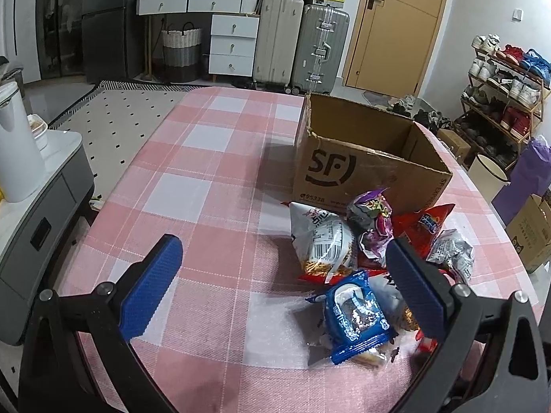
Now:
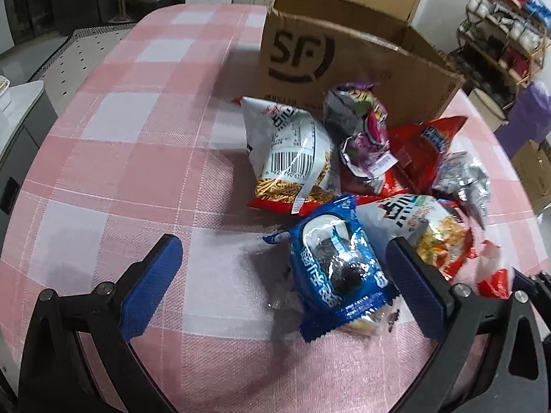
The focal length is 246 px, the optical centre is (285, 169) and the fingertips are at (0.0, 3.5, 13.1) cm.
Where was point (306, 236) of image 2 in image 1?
[336, 296]
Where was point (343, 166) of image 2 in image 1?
[360, 251]
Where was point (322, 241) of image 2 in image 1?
[346, 300]
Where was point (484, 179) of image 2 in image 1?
[469, 250]
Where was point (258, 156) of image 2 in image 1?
[301, 243]
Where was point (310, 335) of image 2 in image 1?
[337, 359]
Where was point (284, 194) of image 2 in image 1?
[322, 271]
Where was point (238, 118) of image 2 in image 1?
[281, 211]
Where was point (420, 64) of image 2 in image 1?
[418, 168]
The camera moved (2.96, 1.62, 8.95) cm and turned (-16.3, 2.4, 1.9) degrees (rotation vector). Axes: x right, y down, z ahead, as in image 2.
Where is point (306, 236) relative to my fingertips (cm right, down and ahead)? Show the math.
Match in image 1: (336, 296)
Lens distortion: too large to triangulate
Estimated depth ~ 14.7 cm
Right of the camera = (x - centre x) * depth / focal length = (306 - 285) * 14.7 / 246 = 1.3 cm
Down from the camera = (y - centre y) * depth / focal length = (236 - 169) * 14.7 / 246 = 4.0 cm
Offset = (right, down, depth) - fingertips = (1.3, 4.0, 14.7) - (0.0, 3.5, 13.1) = (1.3, 0.5, 1.6) cm
Between the fingers? maybe
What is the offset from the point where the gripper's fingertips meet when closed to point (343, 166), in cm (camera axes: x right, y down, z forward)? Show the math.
Match in image 1: (360, 251)
Lens distortion: too large to triangulate
Estimated depth ~ 19.4 cm
Right of the camera = (x - centre x) * depth / focal length = (343 - 285) * 19.4 / 246 = 4.6 cm
Down from the camera = (y - centre y) * depth / focal length = (166 - 169) * 19.4 / 246 = -0.2 cm
Offset = (right, down, depth) - fingertips = (4.6, -0.2, 19.4) - (0.0, 3.5, 13.1) = (4.6, -3.7, 6.3) cm
Between the fingers? no
